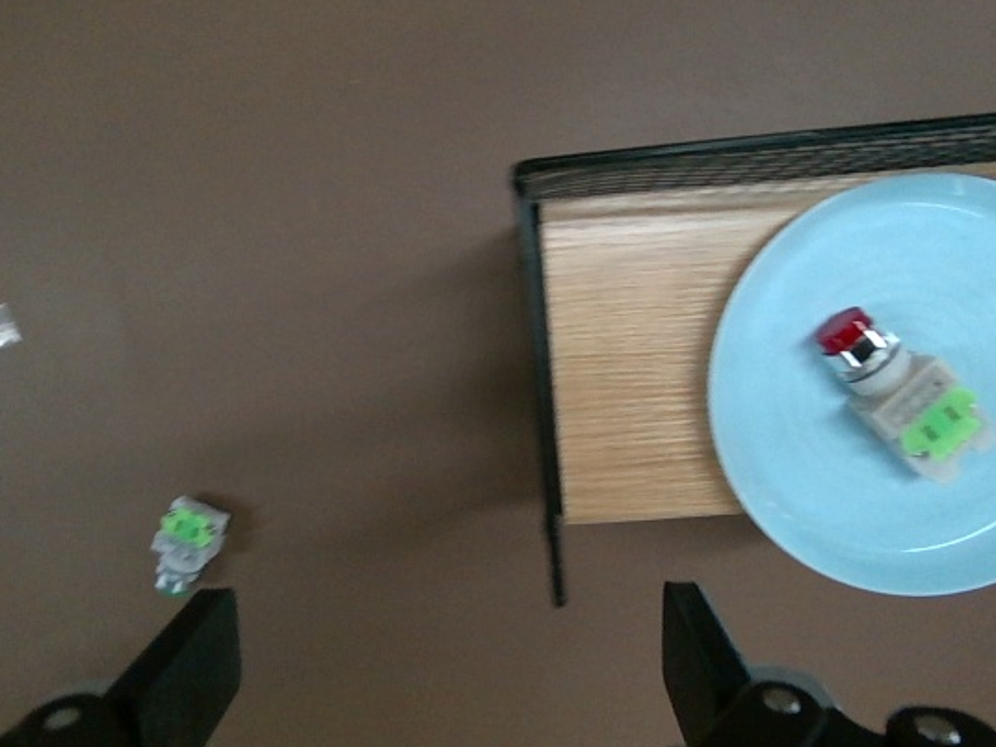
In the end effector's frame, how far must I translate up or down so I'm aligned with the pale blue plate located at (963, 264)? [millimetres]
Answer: 77 mm up
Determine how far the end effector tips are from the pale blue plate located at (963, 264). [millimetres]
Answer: 283 mm
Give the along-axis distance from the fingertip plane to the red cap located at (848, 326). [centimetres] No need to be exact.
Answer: 16 cm
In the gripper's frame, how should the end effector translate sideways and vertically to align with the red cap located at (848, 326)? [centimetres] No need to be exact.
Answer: 17 cm to the right / 5 cm up
